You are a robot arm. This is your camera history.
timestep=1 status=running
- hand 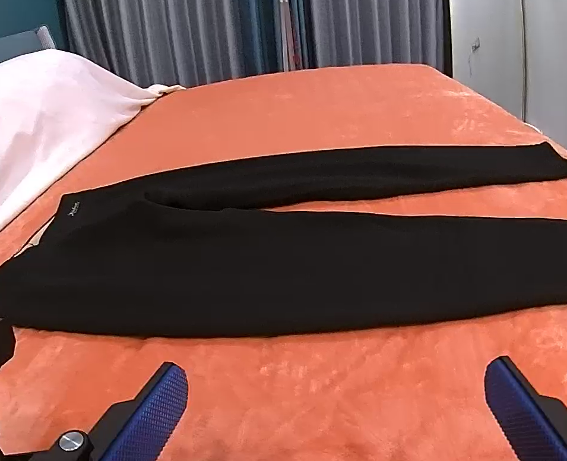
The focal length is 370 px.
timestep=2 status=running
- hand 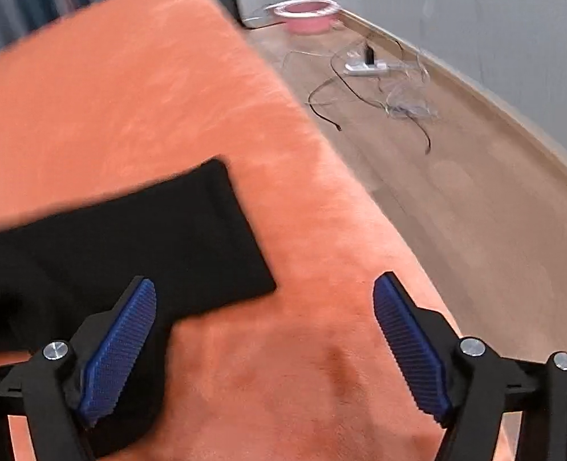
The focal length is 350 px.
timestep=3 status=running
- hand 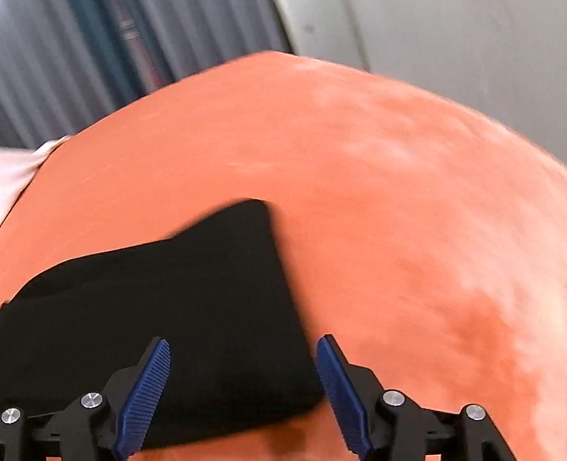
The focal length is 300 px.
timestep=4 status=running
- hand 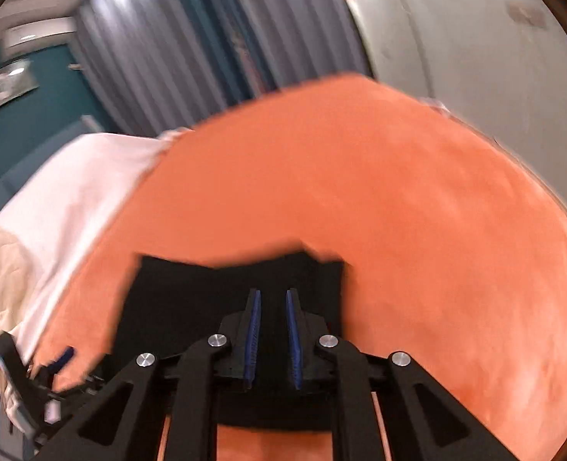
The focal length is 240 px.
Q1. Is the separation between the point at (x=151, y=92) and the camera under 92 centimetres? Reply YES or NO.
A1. NO.

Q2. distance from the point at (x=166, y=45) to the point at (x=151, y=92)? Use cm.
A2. The distance is about 46.3 centimetres.

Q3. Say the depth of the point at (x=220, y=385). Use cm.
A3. The point at (x=220, y=385) sits about 6.6 centimetres away.

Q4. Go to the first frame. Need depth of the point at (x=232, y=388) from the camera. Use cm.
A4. It's 26.1 centimetres away.

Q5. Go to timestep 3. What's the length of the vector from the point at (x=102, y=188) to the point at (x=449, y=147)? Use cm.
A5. Straight line: 61.2 centimetres.

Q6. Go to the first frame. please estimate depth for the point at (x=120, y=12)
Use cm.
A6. Its depth is about 190.0 centimetres.

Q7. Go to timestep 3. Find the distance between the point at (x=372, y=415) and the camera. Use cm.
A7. The camera is 7.1 centimetres from the point at (x=372, y=415).

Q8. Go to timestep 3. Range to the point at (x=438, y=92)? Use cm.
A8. Depth: 138.7 centimetres.

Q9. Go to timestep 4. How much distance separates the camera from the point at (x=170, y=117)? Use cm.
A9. About 181.0 centimetres from the camera.

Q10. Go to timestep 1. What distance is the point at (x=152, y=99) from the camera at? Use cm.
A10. Estimated at 150.8 centimetres.

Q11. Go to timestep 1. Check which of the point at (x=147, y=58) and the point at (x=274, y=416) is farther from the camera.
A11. The point at (x=147, y=58), by depth.

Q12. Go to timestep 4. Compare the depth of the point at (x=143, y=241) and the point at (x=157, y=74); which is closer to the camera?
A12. Going with the point at (x=143, y=241).

